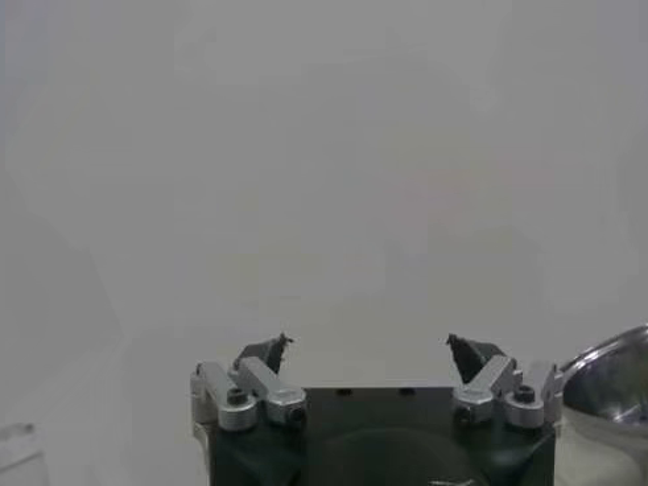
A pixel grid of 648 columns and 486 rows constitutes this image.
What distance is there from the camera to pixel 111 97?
24.85 inches

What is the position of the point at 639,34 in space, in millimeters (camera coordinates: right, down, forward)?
(490, -322, 645)

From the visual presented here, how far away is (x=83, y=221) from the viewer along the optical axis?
628 millimetres

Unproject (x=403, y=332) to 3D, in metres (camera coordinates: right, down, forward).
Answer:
(0.116, 0.129, 0.625)

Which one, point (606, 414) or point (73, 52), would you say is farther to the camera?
point (73, 52)

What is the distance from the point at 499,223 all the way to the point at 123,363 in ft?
1.90

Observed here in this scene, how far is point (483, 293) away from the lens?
0.62m

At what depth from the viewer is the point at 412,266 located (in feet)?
2.06

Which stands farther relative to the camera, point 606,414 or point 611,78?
point 611,78

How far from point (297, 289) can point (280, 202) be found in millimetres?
128

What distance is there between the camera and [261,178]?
63.3cm

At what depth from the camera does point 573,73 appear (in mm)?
643

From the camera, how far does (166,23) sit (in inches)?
24.99

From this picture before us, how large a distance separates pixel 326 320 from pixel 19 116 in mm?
520

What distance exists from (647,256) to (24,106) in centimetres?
92.7

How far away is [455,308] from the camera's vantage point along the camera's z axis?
62.4 centimetres

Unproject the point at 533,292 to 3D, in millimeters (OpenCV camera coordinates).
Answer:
(309, 73, 622)

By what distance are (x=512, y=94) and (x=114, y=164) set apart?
23.41 inches

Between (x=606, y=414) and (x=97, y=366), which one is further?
(x=97, y=366)

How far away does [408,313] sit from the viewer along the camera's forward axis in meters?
0.63

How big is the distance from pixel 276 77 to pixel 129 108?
0.21 metres
